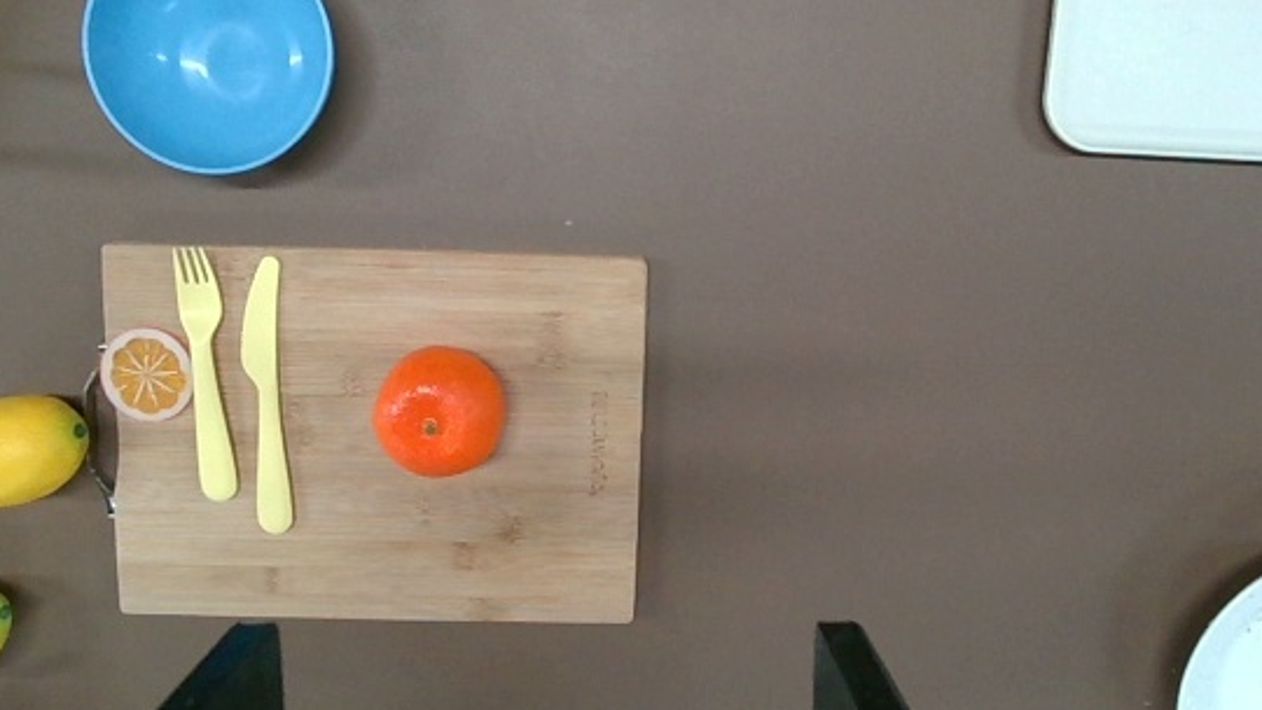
To fit around the orange near column 442, row 402, the fingers should spread 7.4 cm.
The estimated depth of the yellow knife from the camera is 54.9 cm.
As far as I can tell, the blue bowl is 52.9 cm from the camera.
From the lens, the pale yellow fork is about 54.2 cm away.
